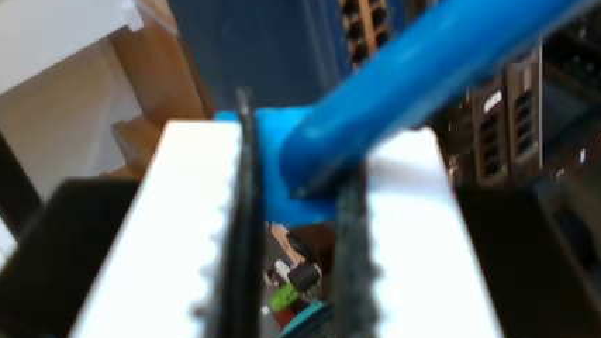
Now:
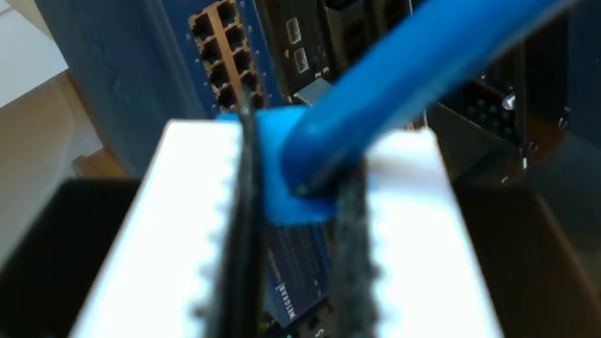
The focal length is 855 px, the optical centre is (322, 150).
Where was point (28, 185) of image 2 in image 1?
[70, 144]
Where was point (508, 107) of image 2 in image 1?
out of view
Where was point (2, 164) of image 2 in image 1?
[45, 122]
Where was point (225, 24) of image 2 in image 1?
out of view
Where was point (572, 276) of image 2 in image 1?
on the gripper
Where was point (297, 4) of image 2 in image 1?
out of view
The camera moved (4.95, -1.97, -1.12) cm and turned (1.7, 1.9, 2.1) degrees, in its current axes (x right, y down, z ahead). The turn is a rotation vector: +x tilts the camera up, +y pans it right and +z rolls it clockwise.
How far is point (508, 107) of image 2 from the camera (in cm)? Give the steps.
In image 1: out of view, so can't triangulate
Depth by eye ≈ 65.5 cm
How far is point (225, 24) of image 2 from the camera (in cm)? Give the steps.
In image 1: out of view, so can't triangulate
Depth by eye ≈ 41.7 cm
